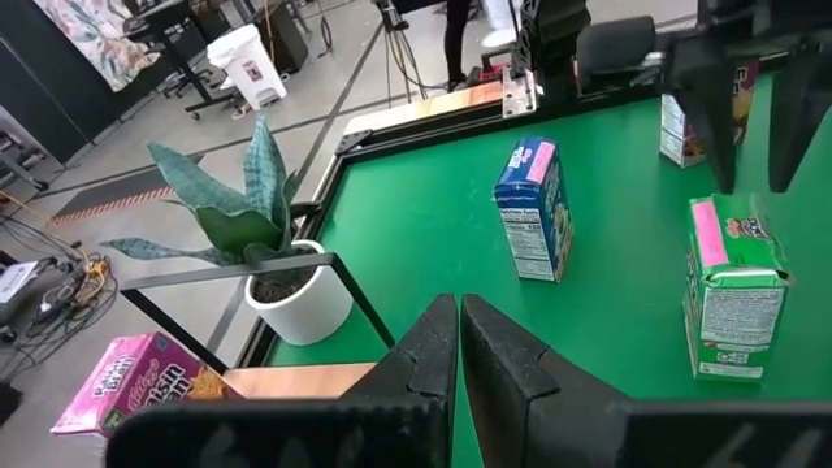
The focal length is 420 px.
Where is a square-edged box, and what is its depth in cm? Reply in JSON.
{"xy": [529, 190], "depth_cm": 34.6}
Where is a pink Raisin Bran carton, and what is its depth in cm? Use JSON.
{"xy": [148, 372], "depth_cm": 29.2}
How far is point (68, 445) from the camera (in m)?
1.631
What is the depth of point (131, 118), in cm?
511.7
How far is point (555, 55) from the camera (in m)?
0.563
